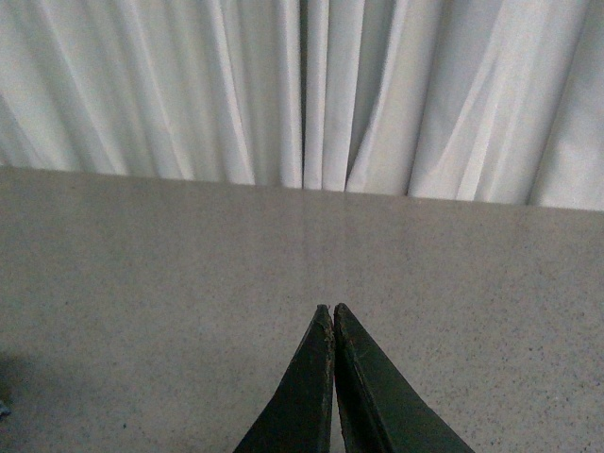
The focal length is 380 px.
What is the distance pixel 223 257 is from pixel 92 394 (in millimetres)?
215

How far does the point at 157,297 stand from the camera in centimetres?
43.6

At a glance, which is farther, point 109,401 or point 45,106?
point 45,106

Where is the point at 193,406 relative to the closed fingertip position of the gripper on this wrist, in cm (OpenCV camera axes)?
(-10.1, 12.9, 22.2)

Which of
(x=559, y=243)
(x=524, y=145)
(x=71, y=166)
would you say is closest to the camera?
(x=559, y=243)

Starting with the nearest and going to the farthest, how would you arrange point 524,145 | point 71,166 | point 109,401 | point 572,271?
point 109,401 → point 572,271 → point 524,145 → point 71,166

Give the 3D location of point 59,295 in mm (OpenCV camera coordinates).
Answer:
(-287, 77, 441)

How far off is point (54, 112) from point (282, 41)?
476 mm

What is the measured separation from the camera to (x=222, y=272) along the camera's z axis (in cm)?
47.3

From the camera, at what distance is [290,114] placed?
1.890ft

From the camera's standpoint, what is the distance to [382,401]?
6.6 centimetres

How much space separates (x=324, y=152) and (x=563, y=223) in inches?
14.40

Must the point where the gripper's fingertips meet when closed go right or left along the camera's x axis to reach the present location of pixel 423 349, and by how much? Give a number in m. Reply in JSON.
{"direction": "right", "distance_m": 0.110}

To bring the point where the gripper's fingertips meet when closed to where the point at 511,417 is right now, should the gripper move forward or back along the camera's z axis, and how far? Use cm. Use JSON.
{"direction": "forward", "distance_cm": 20.4}

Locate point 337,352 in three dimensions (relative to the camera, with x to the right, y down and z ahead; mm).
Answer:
(8, 27, 85)

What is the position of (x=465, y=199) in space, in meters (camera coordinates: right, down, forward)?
(0.261, -0.050, 0.598)

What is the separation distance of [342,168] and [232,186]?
0.199 metres

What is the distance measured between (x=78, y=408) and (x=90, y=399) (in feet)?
0.033

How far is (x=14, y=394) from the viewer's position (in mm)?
335

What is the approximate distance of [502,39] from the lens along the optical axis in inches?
17.11

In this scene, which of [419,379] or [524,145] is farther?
[524,145]

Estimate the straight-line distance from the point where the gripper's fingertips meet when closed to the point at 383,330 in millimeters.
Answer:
306

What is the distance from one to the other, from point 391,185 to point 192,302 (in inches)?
14.96

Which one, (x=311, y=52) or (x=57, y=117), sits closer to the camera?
(x=311, y=52)

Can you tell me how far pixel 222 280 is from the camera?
1.507ft

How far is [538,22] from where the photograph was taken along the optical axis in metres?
0.445

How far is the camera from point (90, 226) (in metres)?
0.568
